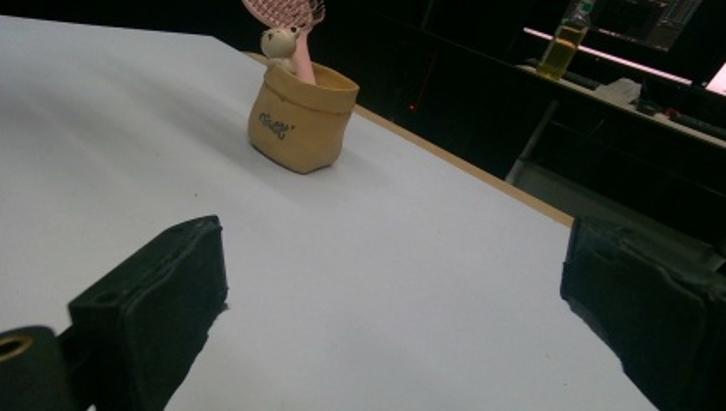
| camera depth of point (495, 129) | 1.65 m |
| point (670, 112) z distance from camera | 1.24 m |
| more remote of point (324, 244) and point (497, 74) | Point (497, 74) |
